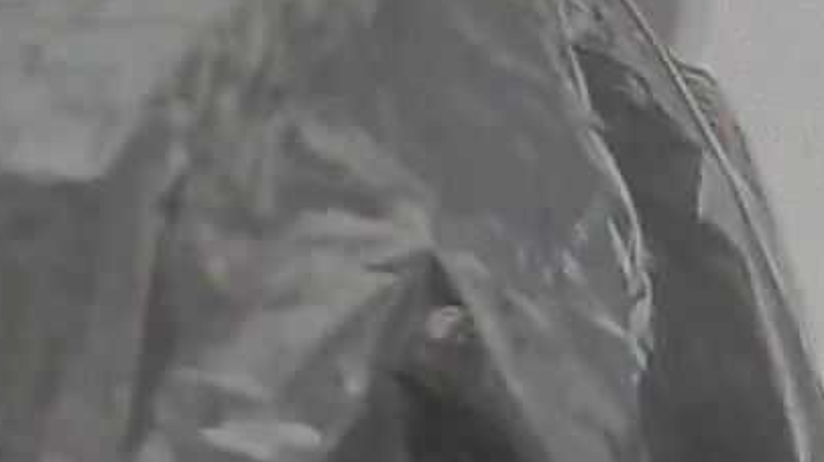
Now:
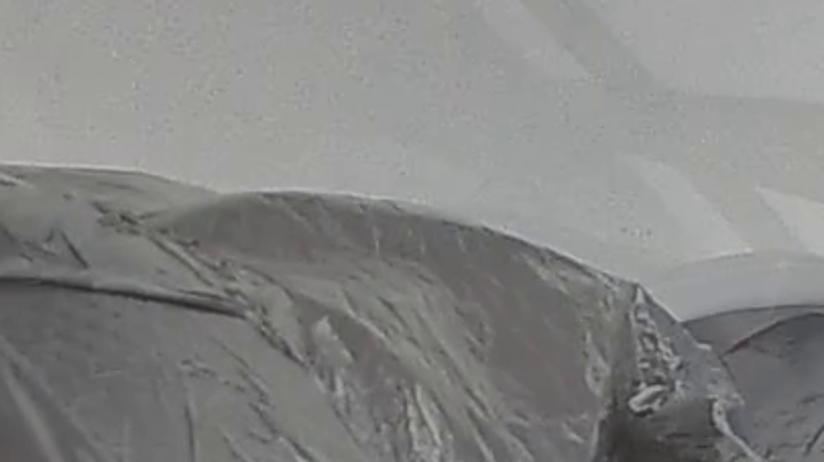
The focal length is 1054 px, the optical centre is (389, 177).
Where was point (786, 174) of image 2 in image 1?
out of view
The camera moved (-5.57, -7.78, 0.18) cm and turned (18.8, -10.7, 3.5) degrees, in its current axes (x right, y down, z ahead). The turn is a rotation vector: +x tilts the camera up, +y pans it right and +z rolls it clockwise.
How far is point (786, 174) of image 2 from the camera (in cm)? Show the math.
Same point in image 1: out of view, so can't triangulate
Estimated depth ~ 48.6 cm
